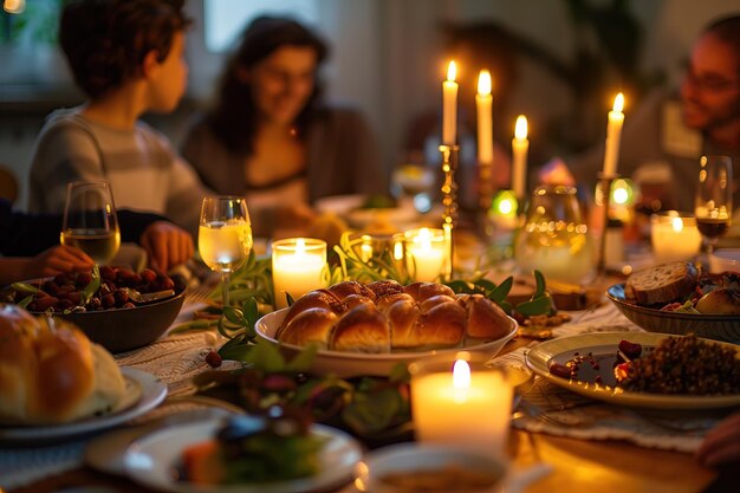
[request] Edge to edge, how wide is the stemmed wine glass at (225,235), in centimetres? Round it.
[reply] About 7 centimetres.
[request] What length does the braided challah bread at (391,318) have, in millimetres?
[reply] Around 268 millimetres, longest side.
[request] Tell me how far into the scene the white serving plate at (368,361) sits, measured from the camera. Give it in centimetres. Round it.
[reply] The white serving plate at (368,361) sits about 164 centimetres away.
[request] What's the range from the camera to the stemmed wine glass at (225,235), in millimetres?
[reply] 1977 millimetres from the camera.
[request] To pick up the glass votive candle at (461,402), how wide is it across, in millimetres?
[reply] Best guess: 97 millimetres.
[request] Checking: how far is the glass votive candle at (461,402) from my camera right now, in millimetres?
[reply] About 1396 millimetres.
